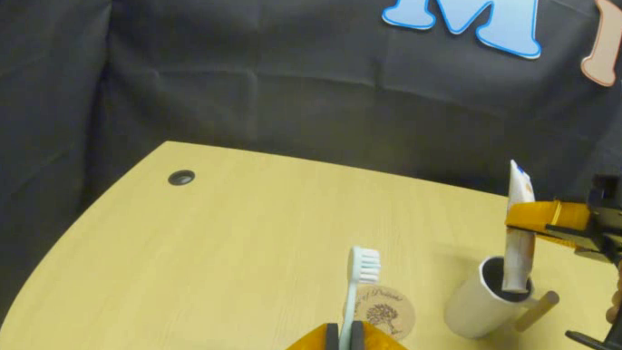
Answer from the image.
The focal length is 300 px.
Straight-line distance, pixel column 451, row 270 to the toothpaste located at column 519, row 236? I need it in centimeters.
approximately 19.6 centimeters
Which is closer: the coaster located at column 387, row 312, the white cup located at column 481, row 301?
the white cup
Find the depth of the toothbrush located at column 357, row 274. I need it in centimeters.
approximately 15.4 centimeters
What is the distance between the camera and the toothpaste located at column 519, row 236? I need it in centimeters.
approximately 25.1 centimeters
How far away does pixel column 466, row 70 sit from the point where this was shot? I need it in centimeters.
approximately 60.9 centimeters
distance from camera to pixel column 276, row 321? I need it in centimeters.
approximately 32.4 centimeters
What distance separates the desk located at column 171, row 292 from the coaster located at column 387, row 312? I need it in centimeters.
approximately 30.6 centimeters
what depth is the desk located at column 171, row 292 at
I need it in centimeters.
approximately 34.7 centimeters
